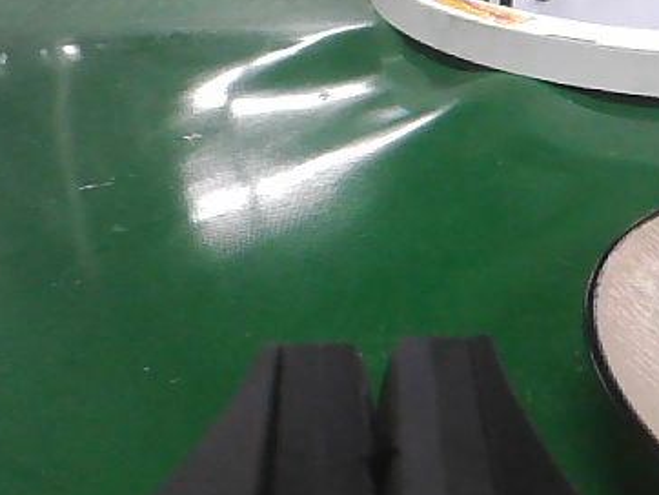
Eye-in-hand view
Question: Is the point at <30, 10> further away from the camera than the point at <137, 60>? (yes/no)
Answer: Yes.

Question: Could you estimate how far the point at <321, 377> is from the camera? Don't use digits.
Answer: One hundred eleven millimetres.

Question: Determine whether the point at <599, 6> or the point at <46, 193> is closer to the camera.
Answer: The point at <46, 193>.

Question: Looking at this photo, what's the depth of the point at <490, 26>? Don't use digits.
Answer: Five hundred eighty-eight millimetres.

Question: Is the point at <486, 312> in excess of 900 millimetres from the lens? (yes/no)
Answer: No.

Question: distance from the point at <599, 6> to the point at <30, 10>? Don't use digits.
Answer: Six hundred thirty-four millimetres.

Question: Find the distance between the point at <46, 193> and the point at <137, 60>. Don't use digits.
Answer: Two hundred fifteen millimetres.

